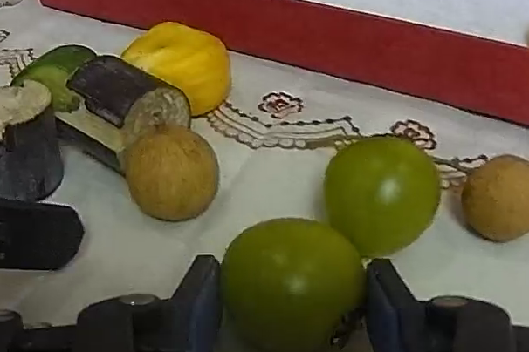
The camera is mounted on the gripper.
- Which way, right or left in the image, would the round green fruit at (x=291, y=275) be shoved if the small yellow-brown fruit at (x=504, y=196) were pushed straight into it?
- Left.
- If the robot grabbed the small yellow-brown fruit at (x=504, y=196) when it meant to grab the round green fruit at (x=291, y=275), did it err to the right or left?
- Right.
